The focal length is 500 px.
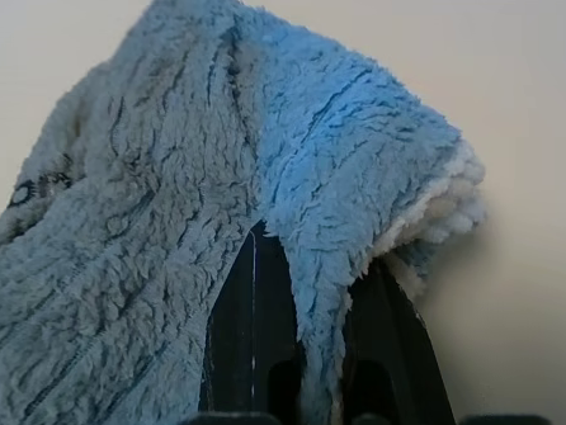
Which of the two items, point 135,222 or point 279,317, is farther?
point 135,222

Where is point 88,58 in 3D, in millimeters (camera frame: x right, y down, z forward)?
(-73, -58, 184)

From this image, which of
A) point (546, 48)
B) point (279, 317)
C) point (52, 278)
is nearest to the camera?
point (279, 317)

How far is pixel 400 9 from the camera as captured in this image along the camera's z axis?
7.16 inches

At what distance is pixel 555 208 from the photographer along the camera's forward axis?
14.4 centimetres

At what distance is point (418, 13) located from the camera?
0.180m

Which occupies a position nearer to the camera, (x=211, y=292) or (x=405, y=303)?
(x=405, y=303)

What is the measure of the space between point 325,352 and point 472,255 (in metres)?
0.075

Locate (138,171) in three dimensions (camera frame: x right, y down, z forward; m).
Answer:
(-0.037, -0.010, 0.127)

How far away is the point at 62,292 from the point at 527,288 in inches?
4.62

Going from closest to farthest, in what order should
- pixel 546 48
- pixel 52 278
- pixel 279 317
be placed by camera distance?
pixel 279 317 < pixel 52 278 < pixel 546 48

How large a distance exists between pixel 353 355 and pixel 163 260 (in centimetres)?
5.8

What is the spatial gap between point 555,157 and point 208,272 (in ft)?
0.355

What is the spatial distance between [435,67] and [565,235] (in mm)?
68

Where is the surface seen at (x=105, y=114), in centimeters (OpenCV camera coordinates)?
(-4.8, -2.6, 13.3)

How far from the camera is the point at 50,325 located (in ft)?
0.355

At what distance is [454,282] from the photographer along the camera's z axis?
0.453 ft

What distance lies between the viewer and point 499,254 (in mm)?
140

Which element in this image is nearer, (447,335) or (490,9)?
(447,335)

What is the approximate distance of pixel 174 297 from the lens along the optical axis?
0.117 meters

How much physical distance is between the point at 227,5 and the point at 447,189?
3.19 inches

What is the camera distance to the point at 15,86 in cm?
18.0

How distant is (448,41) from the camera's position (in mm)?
174
